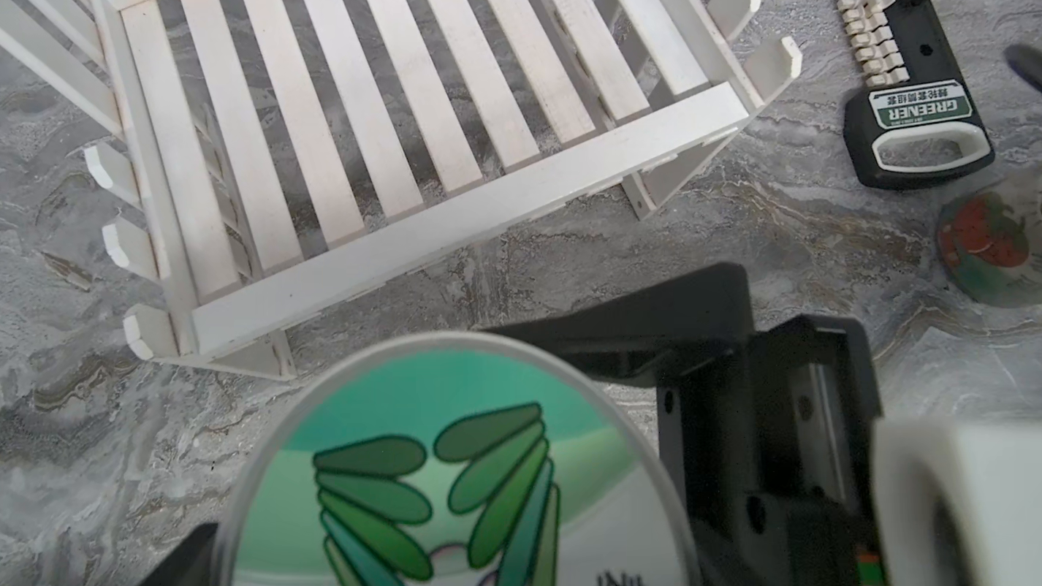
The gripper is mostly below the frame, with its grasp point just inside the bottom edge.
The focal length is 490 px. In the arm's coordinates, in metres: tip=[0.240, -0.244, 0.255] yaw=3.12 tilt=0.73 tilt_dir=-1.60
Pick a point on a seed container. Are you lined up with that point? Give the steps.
Seed container: at (461, 549)
Where the gripper would land if it went straight down: (453, 555)
Offset right in the image: about 0.001 m
Offset up in the image: about 0.004 m
Image right, in the arm's axes = (cos(yaw), sin(yaw)) = (cos(3.12), sin(3.12)) = (-1.000, 0.022)
Image up, in the arm's axes = (-sin(yaw), cos(yaw)) = (-0.022, -1.000)
Move = offset right * image right + offset up * image up = 0.001 * (-1.000, 0.022) + 0.004 * (-0.022, -1.000) = (-0.001, -0.004) m
Target = tip + move = (0.240, -0.244) + (-0.001, -0.004) = (0.239, -0.248) m
Length of the move = sqrt((-0.001)^2 + (-0.004)^2) = 0.004 m
Lined up (within 0.02 m)? 0.004 < 0.02, so yes
